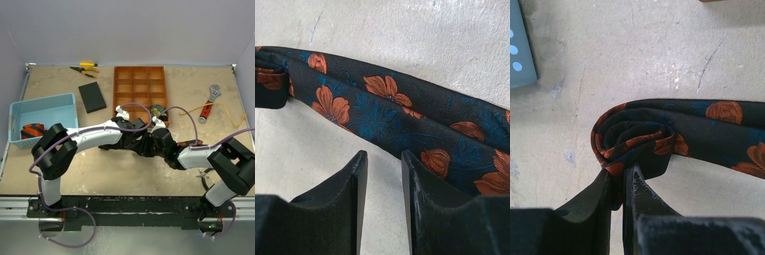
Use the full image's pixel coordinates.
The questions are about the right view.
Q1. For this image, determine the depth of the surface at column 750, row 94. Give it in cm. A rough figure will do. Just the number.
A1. 15

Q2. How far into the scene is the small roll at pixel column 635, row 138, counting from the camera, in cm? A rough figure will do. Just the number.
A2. 14

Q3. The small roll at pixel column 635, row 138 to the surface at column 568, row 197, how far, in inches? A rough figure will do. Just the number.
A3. 6

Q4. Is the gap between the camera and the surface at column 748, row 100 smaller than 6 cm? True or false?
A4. false

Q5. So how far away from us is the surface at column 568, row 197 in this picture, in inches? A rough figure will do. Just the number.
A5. 10

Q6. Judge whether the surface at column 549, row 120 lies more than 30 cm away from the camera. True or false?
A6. false

